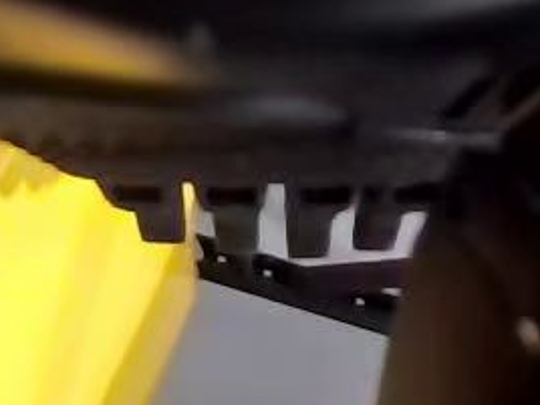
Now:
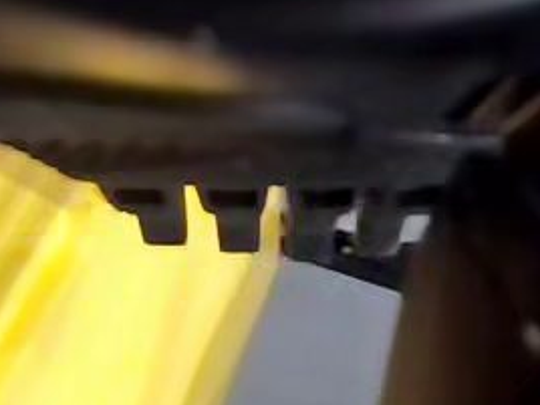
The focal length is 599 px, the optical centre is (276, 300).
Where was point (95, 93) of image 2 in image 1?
on the gripper
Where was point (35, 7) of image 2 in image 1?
on the gripper
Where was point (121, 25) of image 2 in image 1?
on the gripper
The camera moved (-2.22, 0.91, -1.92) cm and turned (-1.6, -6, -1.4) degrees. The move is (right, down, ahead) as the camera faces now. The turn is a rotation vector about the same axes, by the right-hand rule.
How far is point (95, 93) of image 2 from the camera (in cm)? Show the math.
Match in image 1: it moves with the camera, so can't triangulate
Depth ≈ 5.0 cm
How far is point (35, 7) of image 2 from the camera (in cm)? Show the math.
Match in image 1: it moves with the camera, so can't triangulate
Depth ≈ 4.4 cm
